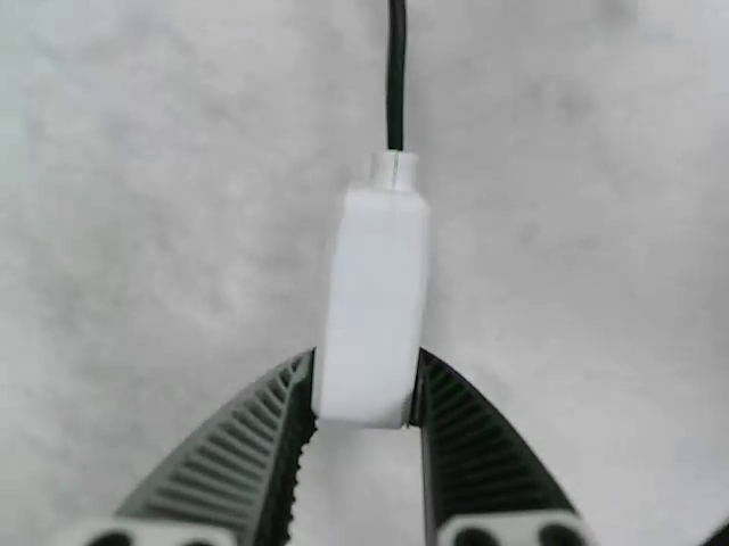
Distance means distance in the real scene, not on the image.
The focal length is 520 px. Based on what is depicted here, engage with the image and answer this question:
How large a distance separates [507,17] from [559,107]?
0.024 metres

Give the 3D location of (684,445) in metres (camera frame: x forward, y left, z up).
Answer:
(0.155, -0.099, -0.053)

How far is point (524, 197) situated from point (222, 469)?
3.66 inches

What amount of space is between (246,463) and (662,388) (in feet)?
0.399

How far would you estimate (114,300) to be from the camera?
14.7 cm

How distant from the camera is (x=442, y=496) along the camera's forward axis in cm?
8.0

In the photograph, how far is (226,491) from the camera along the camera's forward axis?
84mm

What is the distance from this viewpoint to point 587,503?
0.163 m

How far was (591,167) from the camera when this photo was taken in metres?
0.127

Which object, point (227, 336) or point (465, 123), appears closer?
point (465, 123)

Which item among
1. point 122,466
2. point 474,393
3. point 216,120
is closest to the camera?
point 474,393

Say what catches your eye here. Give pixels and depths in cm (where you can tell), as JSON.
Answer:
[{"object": "white corded block", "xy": [377, 274], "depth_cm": 10.6}, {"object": "black cord", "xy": [395, 68]}]

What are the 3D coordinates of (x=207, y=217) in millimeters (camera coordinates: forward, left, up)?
(135, 38, 13)

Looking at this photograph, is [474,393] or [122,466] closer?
[474,393]

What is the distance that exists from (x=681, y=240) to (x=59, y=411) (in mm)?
186

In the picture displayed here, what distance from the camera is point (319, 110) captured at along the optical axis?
0.124 metres

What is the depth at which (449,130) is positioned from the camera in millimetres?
125

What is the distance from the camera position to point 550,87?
0.120 metres
